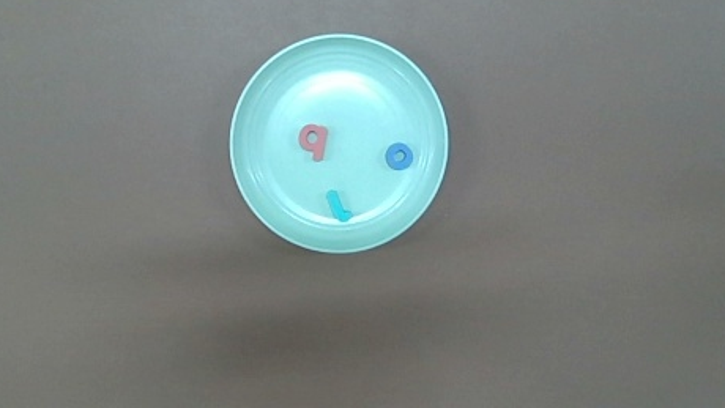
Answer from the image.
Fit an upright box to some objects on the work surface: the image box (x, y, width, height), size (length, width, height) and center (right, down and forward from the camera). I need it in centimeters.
1. blue plate: [230, 35, 218, 219]; [19.3, 19.1, 2.0]; [-2.2, -5.3, 56.7] cm

